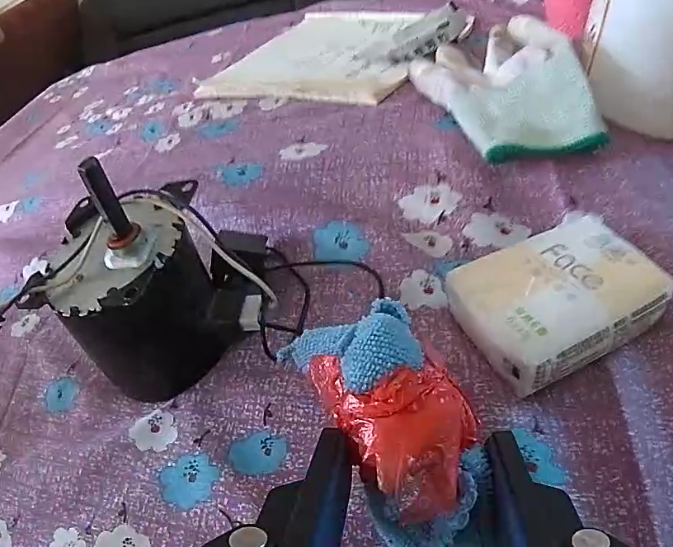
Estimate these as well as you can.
Query: I'd like the distance from the camera to the surface at 584,212. Round it. Write numbers in words.
Result: Twenty centimetres
Query: I'd like the distance from the camera to the surface at 166,319. Round it. Write numbers in words.
Result: Sixteen centimetres
Query: I'd like the distance from the camera to the surface at 580,487. Round it. Write numbers in words.
Result: Twelve centimetres
Query: I'd like the distance from the camera to the surface at 456,324. Round it. Write numbers in words.
Result: Seventeen centimetres
